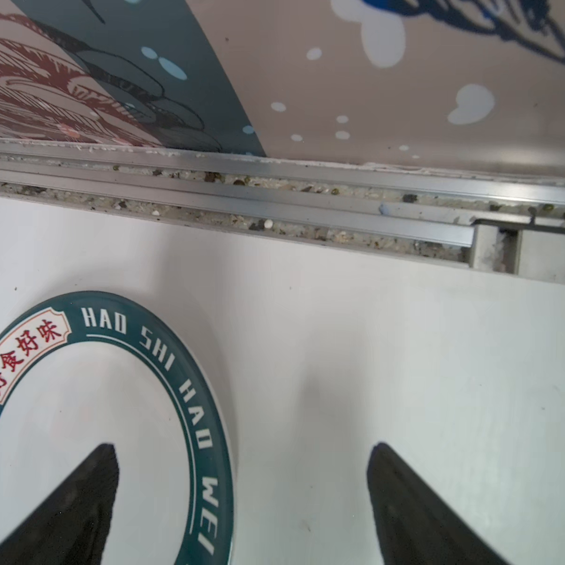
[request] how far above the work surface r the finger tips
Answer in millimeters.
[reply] ~61 millimeters
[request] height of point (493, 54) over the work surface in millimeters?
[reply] ~38 millimeters
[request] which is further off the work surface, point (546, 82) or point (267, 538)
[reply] point (546, 82)
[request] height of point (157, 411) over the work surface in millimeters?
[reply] ~0 millimeters
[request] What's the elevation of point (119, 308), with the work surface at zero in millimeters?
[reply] ~15 millimeters
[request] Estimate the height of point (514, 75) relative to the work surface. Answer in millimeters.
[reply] ~28 millimeters
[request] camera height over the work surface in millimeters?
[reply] ~158 millimeters
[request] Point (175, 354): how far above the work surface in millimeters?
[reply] ~15 millimeters
